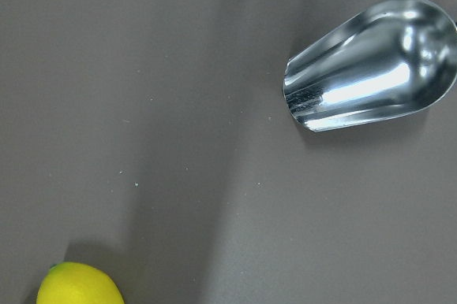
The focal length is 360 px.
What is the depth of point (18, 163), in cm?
35.6
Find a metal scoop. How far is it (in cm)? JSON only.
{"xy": [387, 64], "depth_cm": 31.0}
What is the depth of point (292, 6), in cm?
34.0
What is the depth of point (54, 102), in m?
0.354
